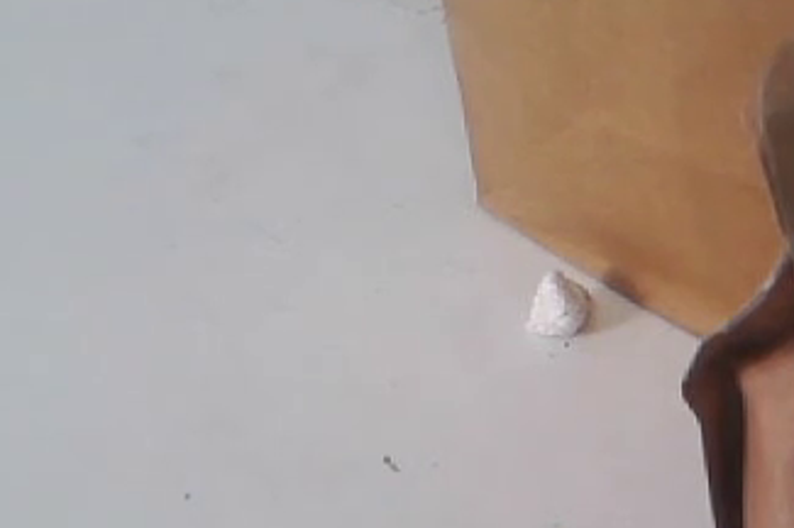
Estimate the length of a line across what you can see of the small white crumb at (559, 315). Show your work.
Real size ≈ 1.9 cm
Edges: (555, 338), (567, 276)
Size in the image = sqrt((567 - 555)^2 + (338 - 276)^2) = 63 px
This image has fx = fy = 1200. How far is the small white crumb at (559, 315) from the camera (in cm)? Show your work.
Depth = focal length * real size / size in the image = 1200 * 1.9 / 63 = 36.2 cm
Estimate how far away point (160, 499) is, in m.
0.33
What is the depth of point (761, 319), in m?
0.16
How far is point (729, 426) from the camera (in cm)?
17.9
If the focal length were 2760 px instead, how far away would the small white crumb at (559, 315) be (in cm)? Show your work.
Depth = focal length * real size / size in the image = 2760 * 1.9 / 63 = 83.2 cm
